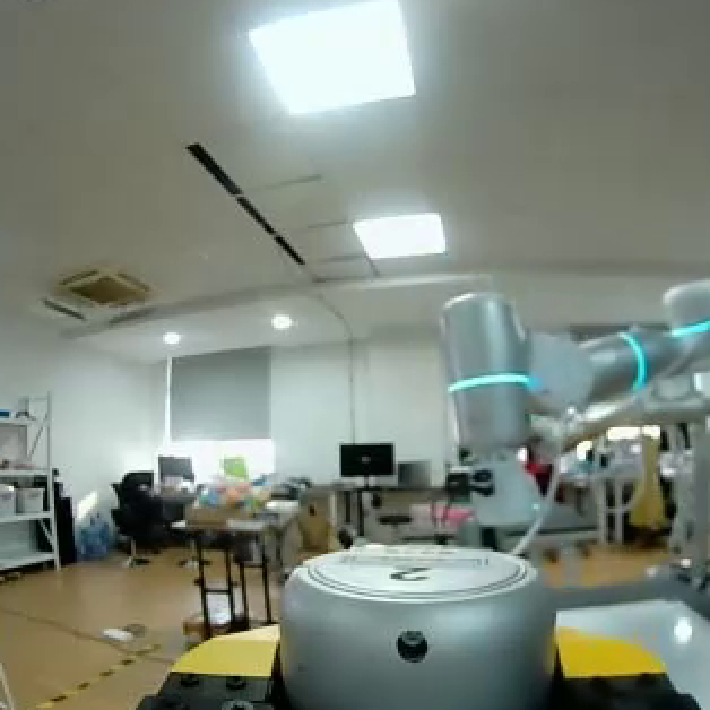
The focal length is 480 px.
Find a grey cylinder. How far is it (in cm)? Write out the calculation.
Position in the image: (485, 340)
Edges: (478, 295), (498, 450)
Size in pixels = √((498 − 478)² + (450 − 295)²) = 156 px
Actual size ≈ 19.0 cm
Depth = focal length × actual size / size in pixels = 480 × 19.0 / 156 = 58.5 cm
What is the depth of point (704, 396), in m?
1.909
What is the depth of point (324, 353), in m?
5.094
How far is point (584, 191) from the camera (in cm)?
274.0
